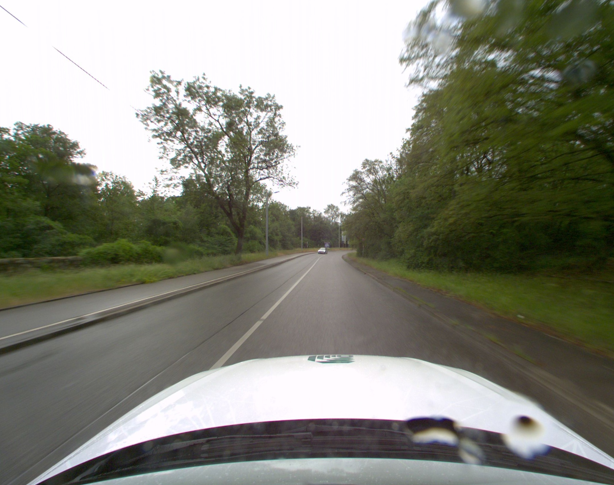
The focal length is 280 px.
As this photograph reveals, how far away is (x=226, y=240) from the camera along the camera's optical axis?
3837cm

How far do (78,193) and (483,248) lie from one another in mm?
44742

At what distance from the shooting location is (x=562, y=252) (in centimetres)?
1376

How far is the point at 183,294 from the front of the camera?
993cm

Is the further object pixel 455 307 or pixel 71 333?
pixel 455 307

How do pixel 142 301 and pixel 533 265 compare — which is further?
pixel 533 265

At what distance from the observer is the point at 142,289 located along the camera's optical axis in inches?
422

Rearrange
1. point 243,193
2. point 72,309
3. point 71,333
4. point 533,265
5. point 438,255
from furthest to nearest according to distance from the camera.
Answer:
point 243,193, point 438,255, point 533,265, point 72,309, point 71,333

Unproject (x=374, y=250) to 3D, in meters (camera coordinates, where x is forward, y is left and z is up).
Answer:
(35.14, -8.74, -1.00)

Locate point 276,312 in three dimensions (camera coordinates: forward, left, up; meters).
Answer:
(7.02, 0.75, -1.74)

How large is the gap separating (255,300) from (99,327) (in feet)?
12.7

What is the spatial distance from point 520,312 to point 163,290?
10.8m

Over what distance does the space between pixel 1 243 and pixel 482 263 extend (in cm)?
3395

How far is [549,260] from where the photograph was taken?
13453mm

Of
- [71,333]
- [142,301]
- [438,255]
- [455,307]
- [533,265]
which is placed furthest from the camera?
[438,255]

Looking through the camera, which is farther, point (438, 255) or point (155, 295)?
point (438, 255)

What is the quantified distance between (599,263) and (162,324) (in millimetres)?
16843

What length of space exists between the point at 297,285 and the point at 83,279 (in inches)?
317

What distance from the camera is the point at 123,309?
7.39 metres

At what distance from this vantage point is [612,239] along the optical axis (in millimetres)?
11273

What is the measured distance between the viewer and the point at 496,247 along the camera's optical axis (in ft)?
54.1

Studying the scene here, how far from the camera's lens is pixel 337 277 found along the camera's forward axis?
15.8 m

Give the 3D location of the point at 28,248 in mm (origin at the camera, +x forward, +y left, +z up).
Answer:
(25467, 23565, -541)
